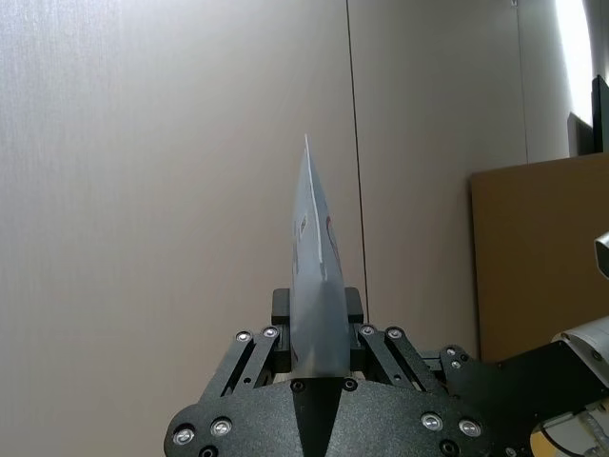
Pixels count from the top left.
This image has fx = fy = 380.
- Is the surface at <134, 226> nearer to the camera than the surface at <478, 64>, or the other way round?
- the surface at <134, 226>
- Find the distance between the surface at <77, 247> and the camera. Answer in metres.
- Roughly 0.365 metres.
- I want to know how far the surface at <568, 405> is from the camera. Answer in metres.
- The depth is 0.240 metres.
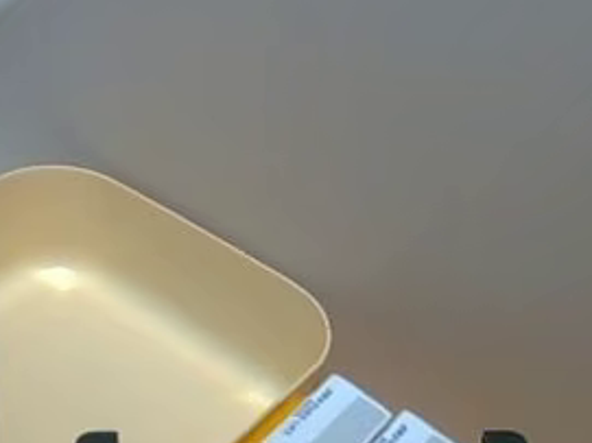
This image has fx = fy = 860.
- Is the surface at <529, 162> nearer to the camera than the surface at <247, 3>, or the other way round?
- the surface at <529, 162>
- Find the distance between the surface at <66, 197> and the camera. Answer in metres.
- Roughly 0.566 metres.
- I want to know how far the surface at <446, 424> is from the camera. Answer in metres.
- The depth is 0.473 metres.
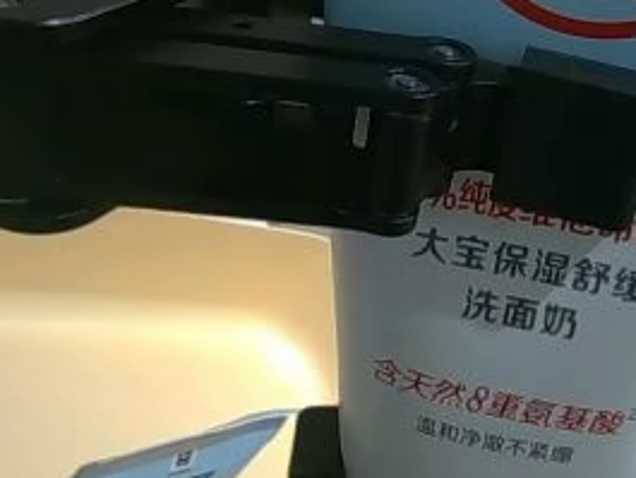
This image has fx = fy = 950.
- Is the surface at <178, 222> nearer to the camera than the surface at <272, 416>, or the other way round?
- the surface at <272, 416>
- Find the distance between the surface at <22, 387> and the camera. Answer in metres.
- Roughly 0.464 metres.
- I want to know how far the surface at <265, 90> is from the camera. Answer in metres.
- The depth is 0.092 metres.
